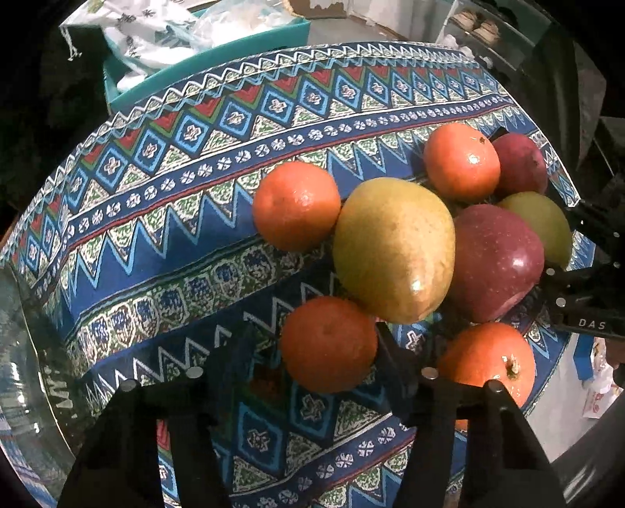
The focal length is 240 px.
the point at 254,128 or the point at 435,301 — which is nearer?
the point at 435,301

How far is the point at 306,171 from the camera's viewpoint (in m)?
0.109

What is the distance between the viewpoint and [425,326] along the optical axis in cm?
13.7

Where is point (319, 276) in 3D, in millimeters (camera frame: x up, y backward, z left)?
(-7, -139, -5)

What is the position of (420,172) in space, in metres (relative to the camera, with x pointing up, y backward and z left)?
(0.075, -0.173, -0.090)

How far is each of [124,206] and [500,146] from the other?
30.5 centimetres

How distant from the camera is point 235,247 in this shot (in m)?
0.135

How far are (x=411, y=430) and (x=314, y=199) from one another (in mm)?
143

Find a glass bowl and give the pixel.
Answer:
(24, 375)

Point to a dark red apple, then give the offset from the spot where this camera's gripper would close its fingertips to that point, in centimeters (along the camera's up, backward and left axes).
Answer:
[496, 262], offset (3.5, 4.3, -8.7)

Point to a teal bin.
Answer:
[211,51]

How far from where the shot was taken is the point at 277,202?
0.349 feet

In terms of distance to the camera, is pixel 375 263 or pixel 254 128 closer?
pixel 375 263

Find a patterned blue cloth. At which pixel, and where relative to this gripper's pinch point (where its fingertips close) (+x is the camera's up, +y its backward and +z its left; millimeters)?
(188, 219), offset (62, -3, 76)

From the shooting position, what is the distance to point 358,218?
0.099m

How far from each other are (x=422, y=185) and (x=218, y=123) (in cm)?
16.9

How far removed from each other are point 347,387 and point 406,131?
0.210 meters

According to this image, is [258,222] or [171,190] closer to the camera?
[258,222]

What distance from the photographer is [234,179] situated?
0.147 metres

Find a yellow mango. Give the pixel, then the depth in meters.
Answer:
[395,250], 0.085 meters

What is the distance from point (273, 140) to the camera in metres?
0.159

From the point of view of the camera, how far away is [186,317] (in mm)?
115
